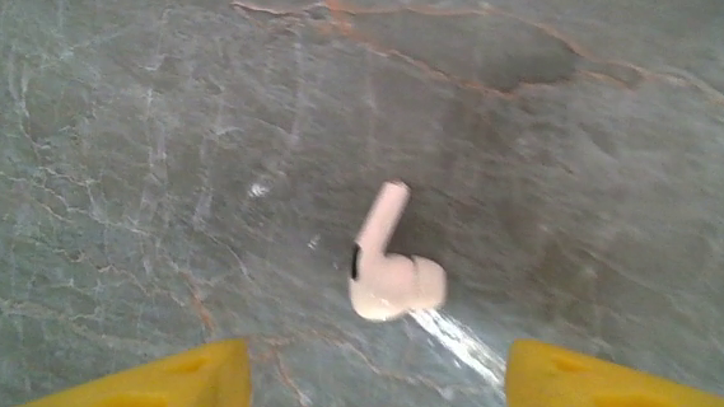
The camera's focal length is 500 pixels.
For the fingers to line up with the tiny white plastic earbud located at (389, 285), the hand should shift 0.3 centimeters right.
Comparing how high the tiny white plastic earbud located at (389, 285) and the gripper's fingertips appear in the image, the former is higher.
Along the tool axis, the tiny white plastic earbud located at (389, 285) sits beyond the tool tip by 2.4 centimeters.
